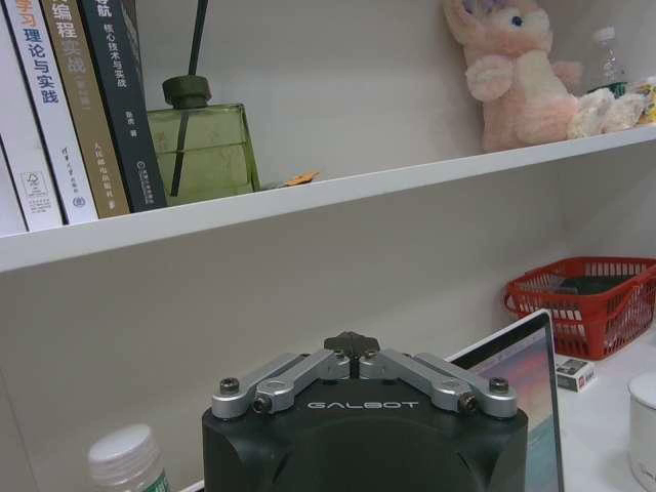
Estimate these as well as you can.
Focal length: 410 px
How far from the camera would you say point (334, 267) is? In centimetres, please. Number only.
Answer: 57.7
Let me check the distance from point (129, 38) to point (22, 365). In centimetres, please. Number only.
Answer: 33.6
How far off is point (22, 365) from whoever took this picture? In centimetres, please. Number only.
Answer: 40.2
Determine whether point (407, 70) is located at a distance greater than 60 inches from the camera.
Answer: no
